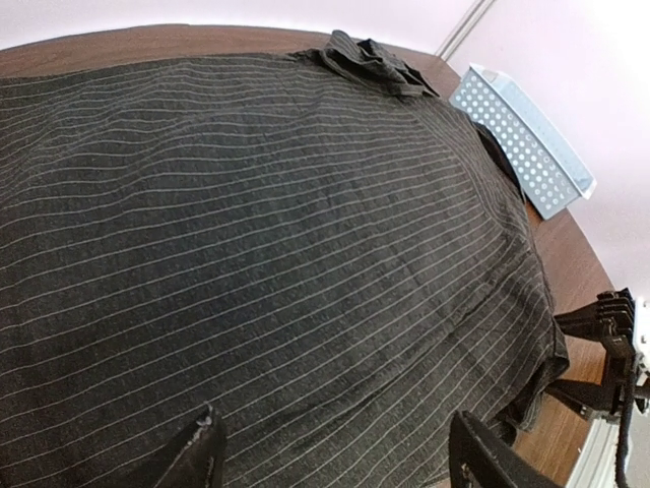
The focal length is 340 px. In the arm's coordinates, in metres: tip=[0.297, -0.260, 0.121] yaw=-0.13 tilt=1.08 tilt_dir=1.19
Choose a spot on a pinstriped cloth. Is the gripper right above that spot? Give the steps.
Pinstriped cloth: at (285, 241)
Where the gripper would land: (263, 441)
Error right in the picture ≈ 0.002 m
Error up in the picture ≈ 0.135 m
Picture right, in the arm's axes = (cos(yaw), sin(yaw)) = (cos(-0.13), sin(-0.13)) = (0.992, -0.130)
Picture up, in the arm's axes = (-sin(yaw), cos(yaw)) = (0.130, 0.992)
Move = error right × picture right + error up × picture up = 0.002 × (0.992, -0.130) + 0.135 × (0.130, 0.992) = (0.020, 0.134) m
Target = tip + move = (0.297, -0.260) + (0.020, 0.134) = (0.317, -0.126) m
Distance to move = √(0.020² + 0.134²) = 0.135 m
Lined up (within 0.02 m)? 0.135 ≥ 0.02, so no
